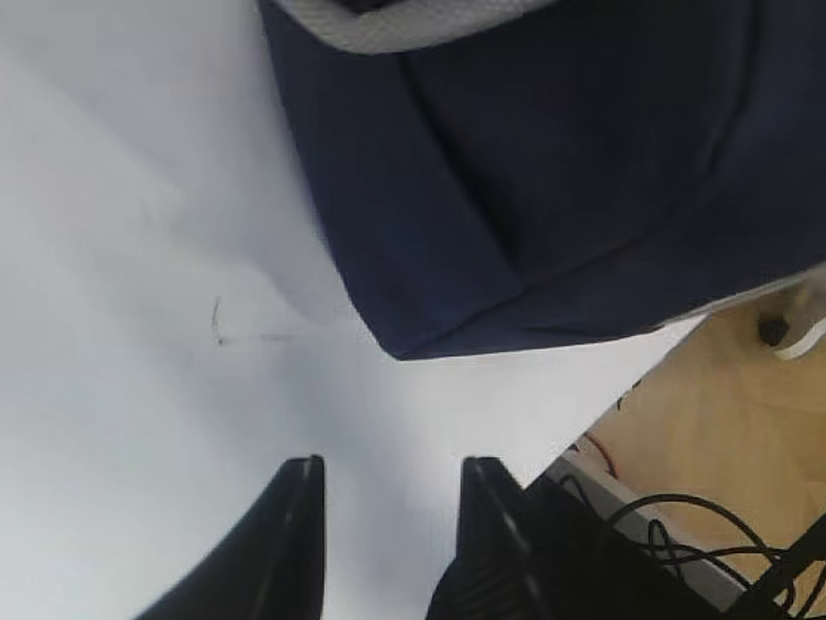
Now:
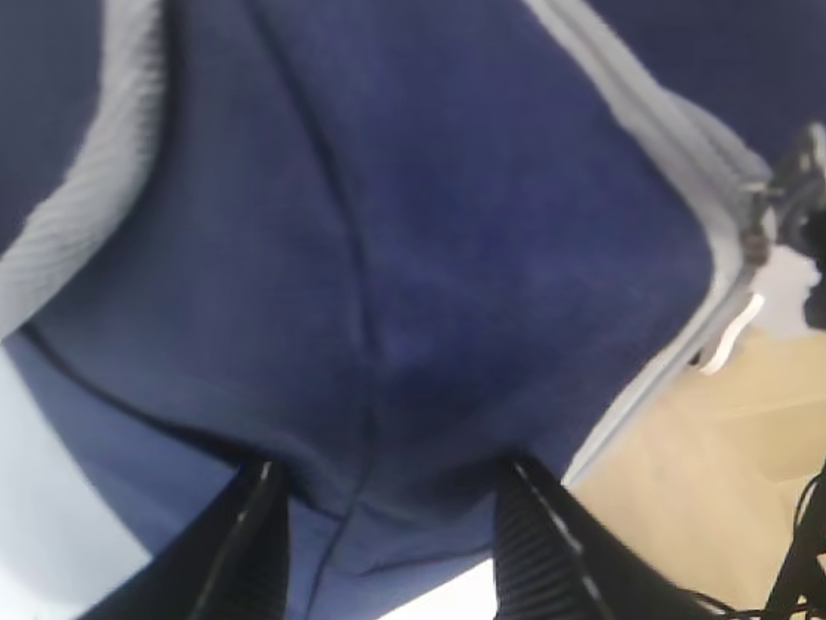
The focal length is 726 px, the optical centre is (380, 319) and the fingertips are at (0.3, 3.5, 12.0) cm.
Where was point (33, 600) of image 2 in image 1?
[214, 275]
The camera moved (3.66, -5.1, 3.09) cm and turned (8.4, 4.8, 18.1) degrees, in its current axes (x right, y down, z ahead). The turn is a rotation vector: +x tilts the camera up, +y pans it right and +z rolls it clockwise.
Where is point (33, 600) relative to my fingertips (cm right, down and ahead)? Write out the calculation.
Same point in image 1: (214, 275)
Lens distortion: small
Without the rotation = (214, 275) rotated by (-8.4, -4.8, -18.1) degrees = (159, 445)
Parallax in y = 445 − 600 = -155 px
Pixels from centre = 445 − 319 = 126 px
Depth = (focal length × move down − pixels from centre × move ahead) ÷ parallax = (726 × (-5.1) − 126 × 3.09) ÷ (-155) = (-3702.6 − 389.34) ÷ (-155) = -4091.94 ÷ (-155) = 26.4 cm
Right of the camera ≈ -12.5 cm
Down from the camera ≈ 10.1 cm
From the fingertips = (right, down, depth) − fingertips = (-12.5, 10.1, 26.4) − (0.3, 3.5, 12.0) = (-12.8, 6.6, 14.4) cm
If I closed now, would that point be between the fingertips? no
